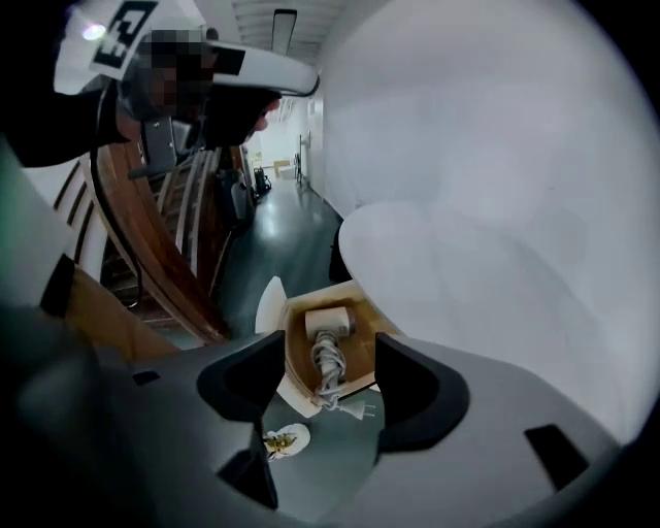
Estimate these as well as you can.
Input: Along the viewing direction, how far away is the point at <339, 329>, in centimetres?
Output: 35.3 centimetres.
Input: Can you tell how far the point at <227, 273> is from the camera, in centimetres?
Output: 109.0 centimetres.
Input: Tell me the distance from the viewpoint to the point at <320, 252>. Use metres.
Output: 1.363 metres.
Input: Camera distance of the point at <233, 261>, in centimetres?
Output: 119.9 centimetres.
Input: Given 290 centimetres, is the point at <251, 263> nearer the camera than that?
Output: Yes.
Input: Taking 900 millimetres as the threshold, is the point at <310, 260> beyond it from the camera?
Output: Yes.
